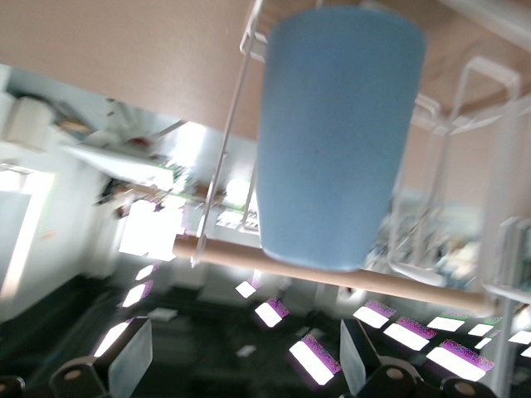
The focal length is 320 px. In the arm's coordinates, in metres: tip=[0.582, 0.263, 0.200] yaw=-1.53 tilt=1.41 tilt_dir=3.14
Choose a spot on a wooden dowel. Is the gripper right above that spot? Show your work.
Wooden dowel: pixel (249, 255)
Where the gripper would land: (265, 249)
Offset right in the image ≈ -0.008 m
Offset up in the image ≈ -0.020 m
Image right, in the arm's axes = (cos(yaw), sin(yaw)) = (cos(-1.53), sin(-1.53)) = (0.041, -0.999)
Image up, in the arm's axes = (-sin(yaw), cos(yaw)) = (0.999, 0.041)
Move = offset right · image right + offset up · image up = -0.008 · (0.041, -0.999) + (-0.020) · (0.999, 0.041) = (-0.020, 0.007) m
New position = tip + move = (0.582, 0.263) + (-0.020, 0.007) = (0.562, 0.270) m
Length of the move = √((-0.020)² + 0.007²) = 0.021 m
Lined up (within 0.02 m)? 0.021 ≥ 0.02, so no
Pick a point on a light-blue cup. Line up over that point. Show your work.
Light-blue cup: pixel (337, 141)
Where the gripper would land: (265, 249)
Offset right in the image ≈ 0.019 m
Offset up in the image ≈ 0.038 m
Image right, in the arm's axes = (cos(yaw), sin(yaw)) = (cos(-1.53), sin(-1.53)) = (0.041, -0.999)
Image up, in the arm's axes = (-sin(yaw), cos(yaw)) = (0.999, 0.041)
Move = offset right · image right + offset up · image up = 0.019 · (0.041, -0.999) + 0.038 · (0.999, 0.041) = (0.039, -0.017) m
New position = tip + move = (0.582, 0.263) + (0.039, -0.017) = (0.621, 0.246) m
Length of the move = √(0.039² + (-0.017)²) = 0.043 m
Lined up before moving (within 0.02 m)? 0.043 ≥ 0.02, so no
